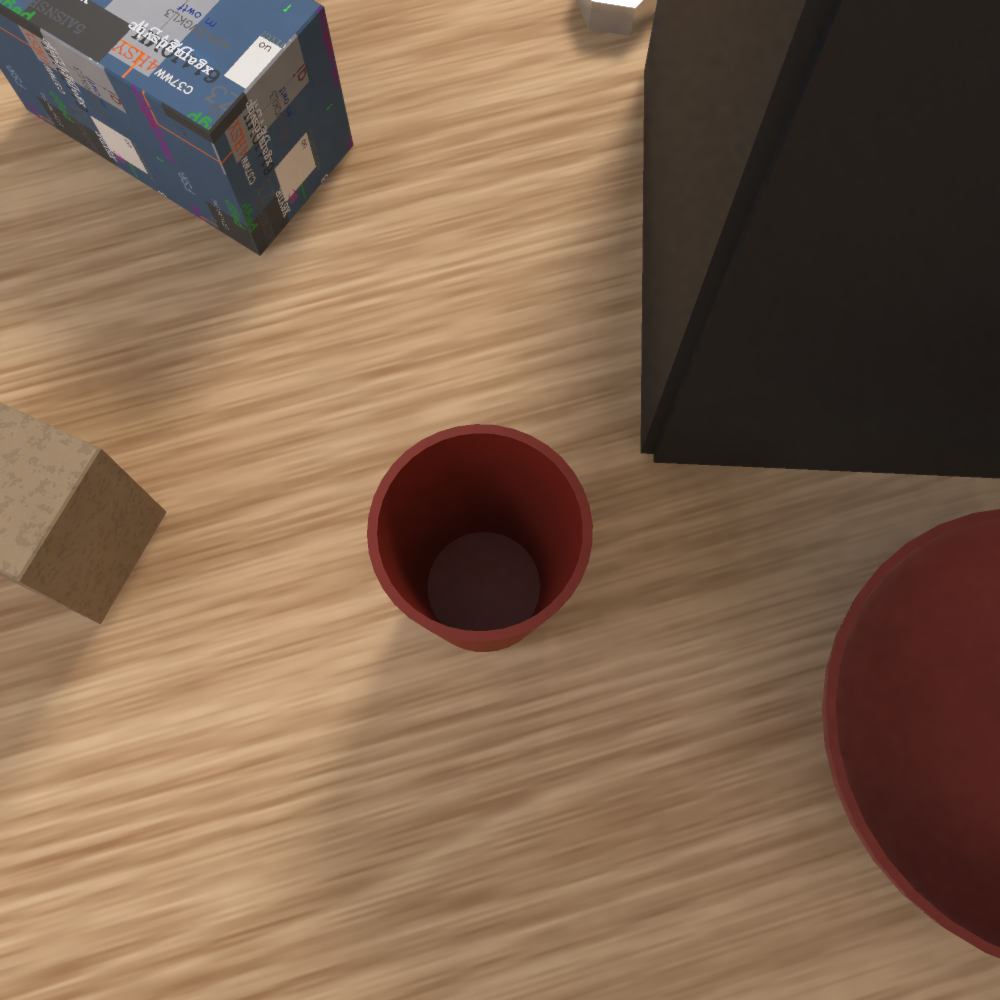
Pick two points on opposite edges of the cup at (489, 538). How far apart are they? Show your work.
True size: about 6.6 cm
Endpoints: (386, 473), (573, 592)
Size in the image = sqrt((573 - 386)^2 + (592 - 473)^2) = 222 px
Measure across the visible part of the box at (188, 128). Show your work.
True size: about 12.4 cm
Endpoints: (57, 128), (349, 128)
Size in the image = 349 - 57 = 292 px
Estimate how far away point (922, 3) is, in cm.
18.1
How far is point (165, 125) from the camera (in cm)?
37.4
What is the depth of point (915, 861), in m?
0.346
